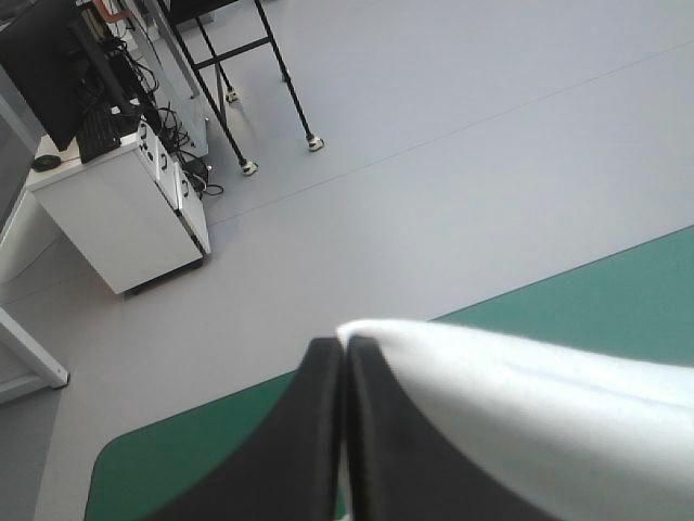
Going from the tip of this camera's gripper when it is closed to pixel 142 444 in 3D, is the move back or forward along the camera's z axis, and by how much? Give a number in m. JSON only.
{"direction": "forward", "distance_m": 0.543}

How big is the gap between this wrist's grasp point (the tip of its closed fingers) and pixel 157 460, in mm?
610

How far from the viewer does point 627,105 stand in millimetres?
2225

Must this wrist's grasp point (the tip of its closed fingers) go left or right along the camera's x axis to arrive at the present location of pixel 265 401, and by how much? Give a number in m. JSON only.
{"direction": "left", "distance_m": 0.096}

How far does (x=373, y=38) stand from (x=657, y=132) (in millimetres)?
2029

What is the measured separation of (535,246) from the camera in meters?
1.818

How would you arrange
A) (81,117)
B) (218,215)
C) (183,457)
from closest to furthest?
(183,457) → (81,117) → (218,215)

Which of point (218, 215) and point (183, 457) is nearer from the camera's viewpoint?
point (183, 457)

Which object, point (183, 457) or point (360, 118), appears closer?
point (183, 457)

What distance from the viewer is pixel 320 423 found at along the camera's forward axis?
8.2cm

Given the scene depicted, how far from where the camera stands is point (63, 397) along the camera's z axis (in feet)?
6.491

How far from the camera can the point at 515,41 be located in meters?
2.929

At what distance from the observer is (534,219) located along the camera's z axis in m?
1.913

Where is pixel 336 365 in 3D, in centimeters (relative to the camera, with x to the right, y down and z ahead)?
(-0.1, 2.5, 10.1)

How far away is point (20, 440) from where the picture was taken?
1.888 meters

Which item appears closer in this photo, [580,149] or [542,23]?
[580,149]

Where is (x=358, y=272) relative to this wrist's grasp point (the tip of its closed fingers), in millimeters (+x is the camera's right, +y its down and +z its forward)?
(57, 114, 1865)

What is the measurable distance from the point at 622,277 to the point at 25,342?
1942mm

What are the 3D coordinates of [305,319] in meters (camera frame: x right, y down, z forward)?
(-0.132, 0.304, 1.895)

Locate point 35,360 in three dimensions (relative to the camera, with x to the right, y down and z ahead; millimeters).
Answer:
(-1098, 454, 1937)

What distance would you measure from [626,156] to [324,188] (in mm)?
1219

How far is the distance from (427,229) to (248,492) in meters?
2.006

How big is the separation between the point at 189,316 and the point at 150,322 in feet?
0.569

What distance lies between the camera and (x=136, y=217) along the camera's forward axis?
208.4 cm

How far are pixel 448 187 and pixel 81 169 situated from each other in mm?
1378

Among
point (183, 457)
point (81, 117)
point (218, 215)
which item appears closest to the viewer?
point (183, 457)

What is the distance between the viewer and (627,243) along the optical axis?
171.5 cm
